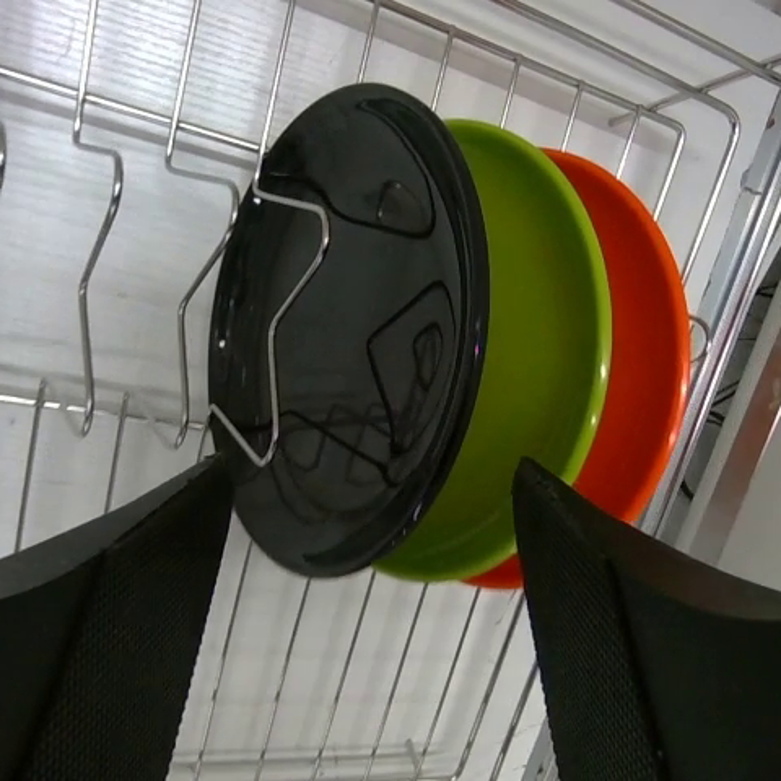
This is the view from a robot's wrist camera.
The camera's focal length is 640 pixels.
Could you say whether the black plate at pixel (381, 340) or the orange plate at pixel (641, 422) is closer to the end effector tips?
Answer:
black plate
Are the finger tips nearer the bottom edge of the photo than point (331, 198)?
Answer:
yes
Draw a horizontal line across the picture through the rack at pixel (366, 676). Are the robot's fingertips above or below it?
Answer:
above
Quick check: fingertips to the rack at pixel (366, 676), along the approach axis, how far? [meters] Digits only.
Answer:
0.023
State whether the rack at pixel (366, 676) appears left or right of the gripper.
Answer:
left
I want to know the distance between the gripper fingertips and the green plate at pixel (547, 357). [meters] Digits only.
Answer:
0.060
